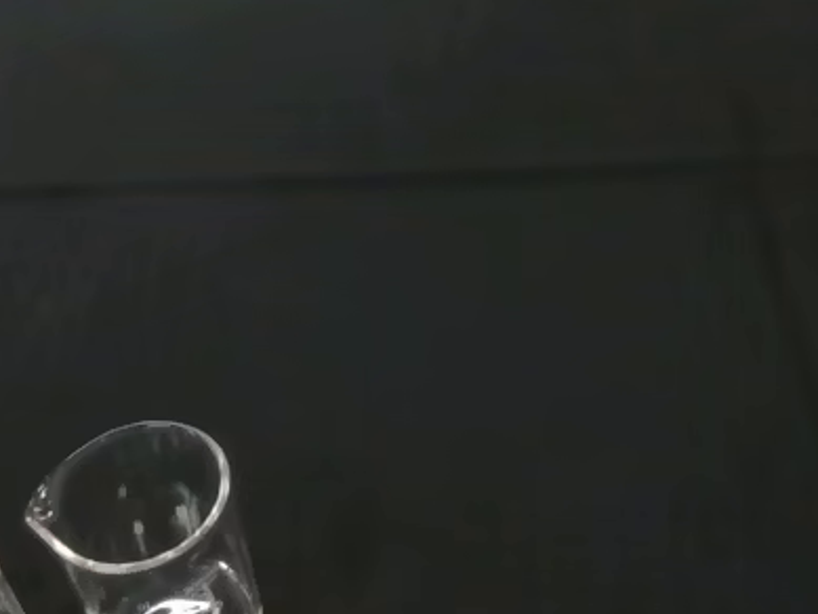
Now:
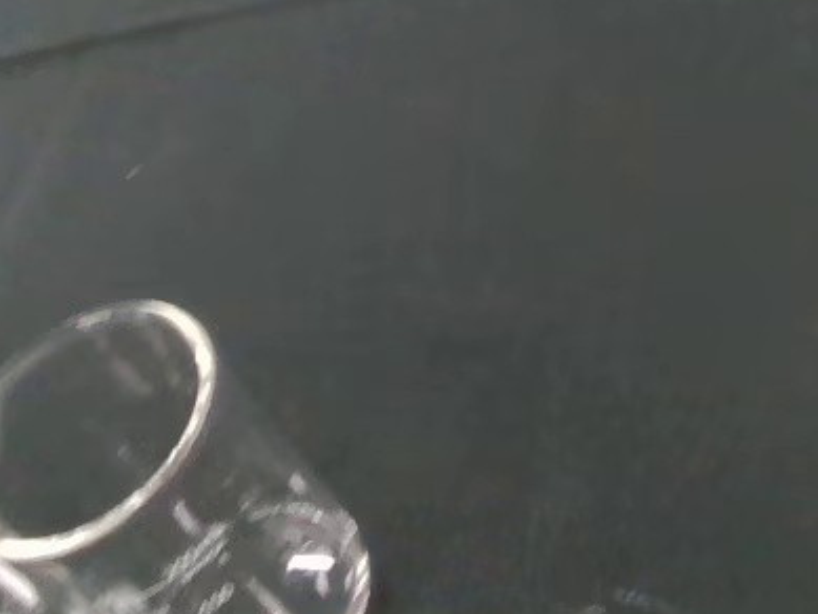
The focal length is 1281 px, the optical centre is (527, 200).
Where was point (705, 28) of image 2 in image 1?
[487, 265]
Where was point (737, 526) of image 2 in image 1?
[502, 592]
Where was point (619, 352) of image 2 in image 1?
[429, 480]
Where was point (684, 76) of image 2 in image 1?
[473, 297]
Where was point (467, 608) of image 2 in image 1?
out of view
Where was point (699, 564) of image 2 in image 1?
out of view
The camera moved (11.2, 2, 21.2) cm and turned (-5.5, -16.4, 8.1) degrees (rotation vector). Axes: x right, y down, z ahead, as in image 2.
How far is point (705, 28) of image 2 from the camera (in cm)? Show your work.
Same point in image 1: (487, 265)
Lens distortion: small
With the camera's turn undone = (487, 265) rotated by (5.5, 16.4, -8.1) degrees = (861, 120)
Disparity in x = 861 - 705 = 156 px
Pixels from centre = 861 - 527 = 334 px
Depth = (focal length × move right - pixels from centre × move ahead) / disparity = (1281 × 11.2 - 334 × 21.2) / 156 = (14347.2 - 7080.8) / 156 = 7266.4 / 156 = 46.6 cm
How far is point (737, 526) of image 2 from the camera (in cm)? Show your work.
Same point in image 1: (502, 592)
Lens distortion: small
With the camera's turn undone = (502, 592) rotated by (5.5, 16.4, -8.1) degrees = (921, 447)
Disparity in x = 921 - 737 = 184 px
Pixels from centre = 921 - 527 = 394 px
Depth = (focal length × move right - pixels from centre × move ahead) / disparity = (1281 × 11.2 - 394 × 21.2) / 184 = (14347.2 - 8352.8) / 184 = 5994.4 / 184 = 32.6 cm
